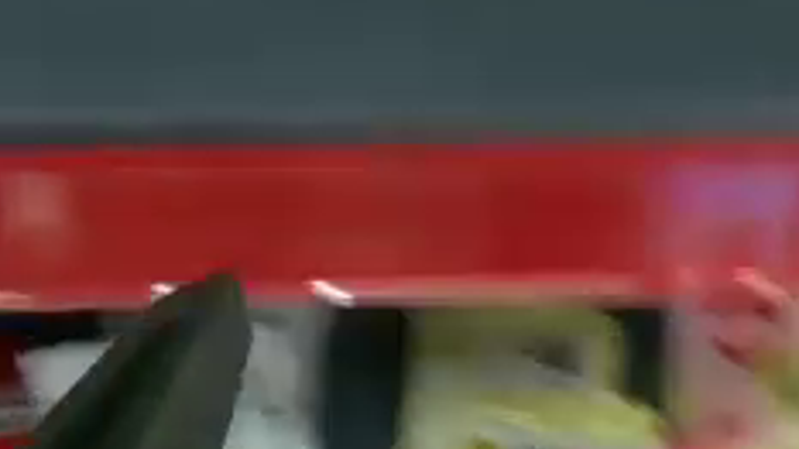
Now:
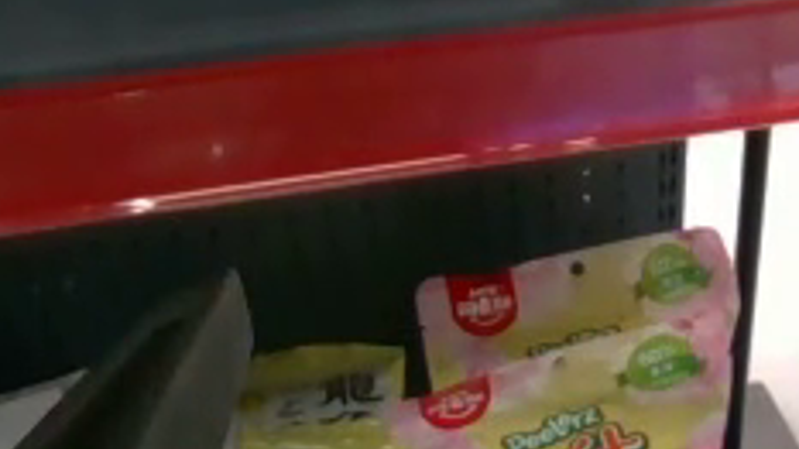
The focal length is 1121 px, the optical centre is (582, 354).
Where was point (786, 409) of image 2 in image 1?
out of view
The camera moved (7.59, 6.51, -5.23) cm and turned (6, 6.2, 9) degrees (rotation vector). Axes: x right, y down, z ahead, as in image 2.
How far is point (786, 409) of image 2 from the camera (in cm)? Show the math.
Same point in image 1: out of view, so can't triangulate
Estimated depth ~ 155.8 cm
